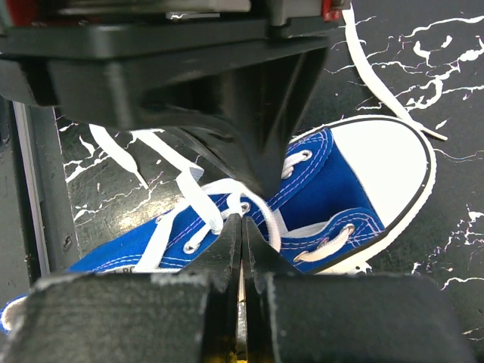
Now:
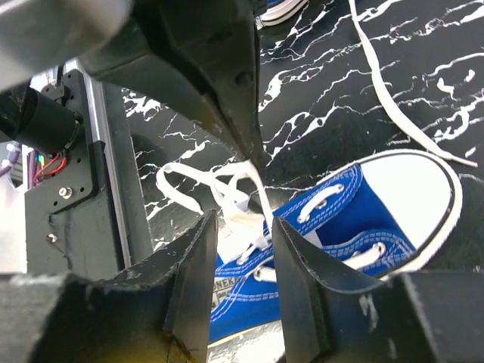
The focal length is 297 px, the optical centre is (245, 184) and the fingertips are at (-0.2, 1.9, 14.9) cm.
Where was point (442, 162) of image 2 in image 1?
[419, 132]
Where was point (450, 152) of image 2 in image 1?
[421, 123]
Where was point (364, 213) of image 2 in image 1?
[334, 185]
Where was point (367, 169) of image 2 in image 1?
[337, 133]
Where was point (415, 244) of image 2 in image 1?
[384, 223]
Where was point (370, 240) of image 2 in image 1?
[342, 221]
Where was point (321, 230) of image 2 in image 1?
[285, 206]
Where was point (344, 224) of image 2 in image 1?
[310, 198]
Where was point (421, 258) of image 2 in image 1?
[389, 237]
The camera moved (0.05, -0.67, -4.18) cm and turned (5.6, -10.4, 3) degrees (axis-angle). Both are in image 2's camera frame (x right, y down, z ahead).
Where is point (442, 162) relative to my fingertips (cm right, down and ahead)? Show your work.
Match in image 1: (419, 132)
Lens distortion: small
Without the rotation = (419, 132) rotated by (-5.6, 10.4, -3) degrees = (495, 145)
Shift in x = 495 - 442 = 53 px
Pixels from centre = 495 - 245 = 250 px
Depth = (focal length * move right - pixels from centre * move ahead) / shift = (297 * 0.05 - 250 * (-4.18)) / 53 = (14.85 - (-1045)) / 53 = 1059.85 / 53 = 20.0 cm
Right of the camera ~ 13.4 cm
Down from the camera ~ -1.5 cm
Offset = (right, down, depth) - fingertips = (13.4, -1.5, 20.0) - (-0.2, 1.9, 14.9) = (13.6, -3.4, 5.1) cm
Is that point where the fingertips would close? no
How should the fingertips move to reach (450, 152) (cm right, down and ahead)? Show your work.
Match in image 1: (421, 123)
Lens distortion: small
Without the rotation = (421, 123) rotated by (-5.6, 10.4, -3) degrees = (496, 135)
Shift in x = 496 - 450 = 46 px
Pixels from centre = 496 - 245 = 251 px
Depth = (focal length * move right - pixels from centre * move ahead) / shift = (297 * 0.05 - 251 * (-4.18)) / 46 = (14.85 - (-1049.18)) / 46 = 1064.03 / 46 = 23.1 cm
Right of the camera ~ 16.2 cm
Down from the camera ~ -2.5 cm
Offset = (right, down, depth) - fingertips = (16.2, -2.5, 23.1) - (-0.2, 1.9, 14.9) = (16.4, -4.4, 8.2) cm
Is that point where the fingertips would close? no
